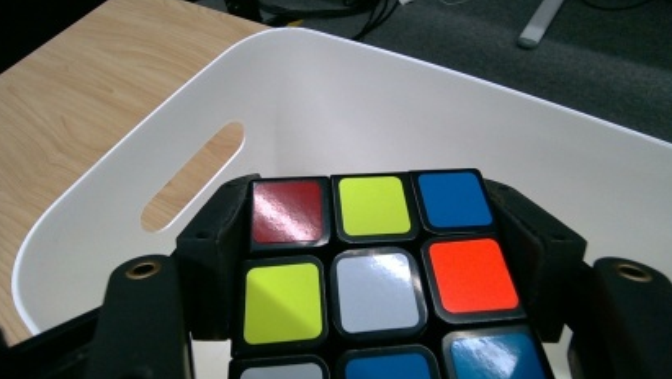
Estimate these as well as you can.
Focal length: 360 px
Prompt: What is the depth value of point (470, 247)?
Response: Approx. 3.2 in

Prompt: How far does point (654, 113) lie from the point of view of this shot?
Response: Approx. 43.8 in

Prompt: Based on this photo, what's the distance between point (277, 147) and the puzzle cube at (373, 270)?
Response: Approx. 7.7 in

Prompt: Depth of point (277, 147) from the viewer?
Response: Approx. 10.3 in

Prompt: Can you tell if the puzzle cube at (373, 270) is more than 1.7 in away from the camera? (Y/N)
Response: Y

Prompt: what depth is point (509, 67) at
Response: Approx. 50.2 in

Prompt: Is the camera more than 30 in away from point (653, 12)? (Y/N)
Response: Y

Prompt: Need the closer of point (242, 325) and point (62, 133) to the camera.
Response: Point (242, 325)

